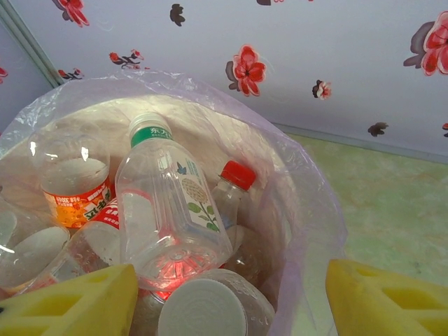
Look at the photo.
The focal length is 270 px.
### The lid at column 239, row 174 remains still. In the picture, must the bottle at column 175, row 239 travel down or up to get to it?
up

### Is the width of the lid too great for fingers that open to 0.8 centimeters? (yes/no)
yes

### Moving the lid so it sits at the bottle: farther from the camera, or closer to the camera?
closer

